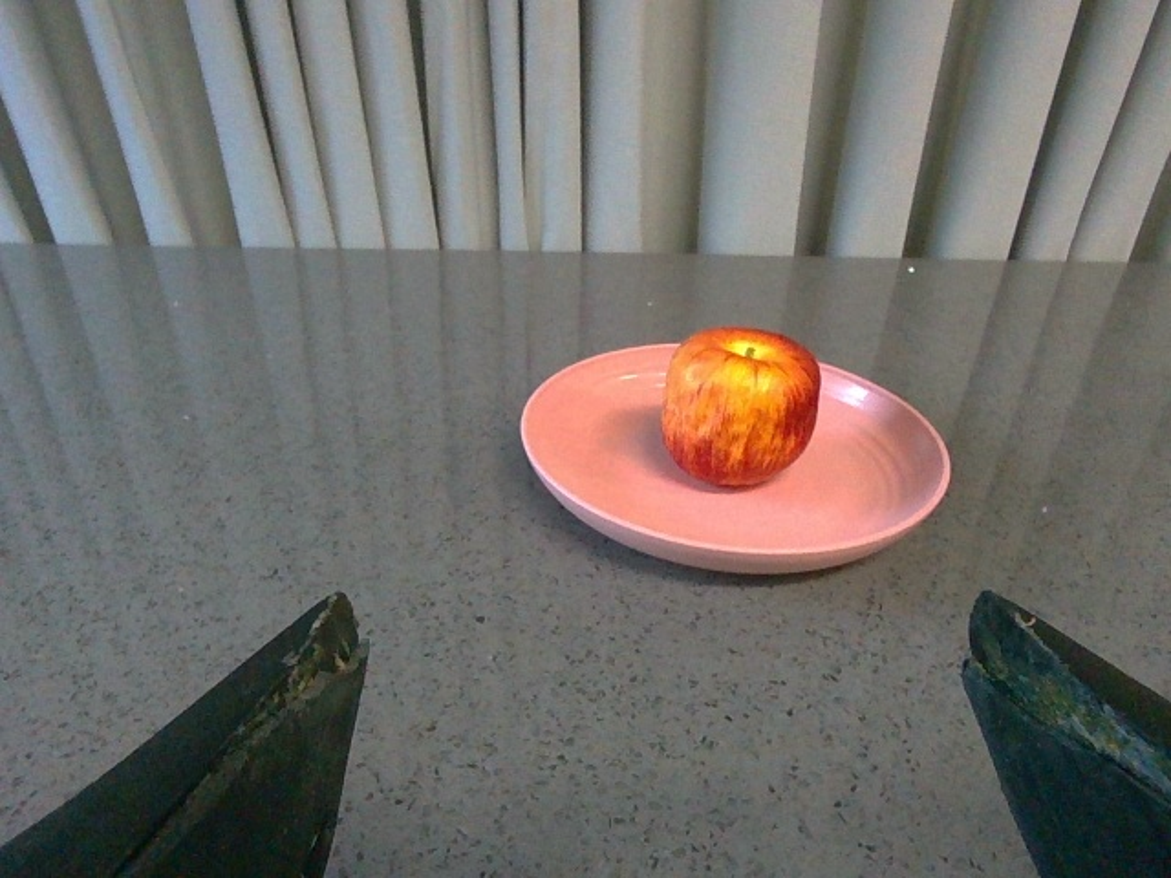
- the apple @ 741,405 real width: 7 centimeters
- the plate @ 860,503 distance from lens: 32 centimeters
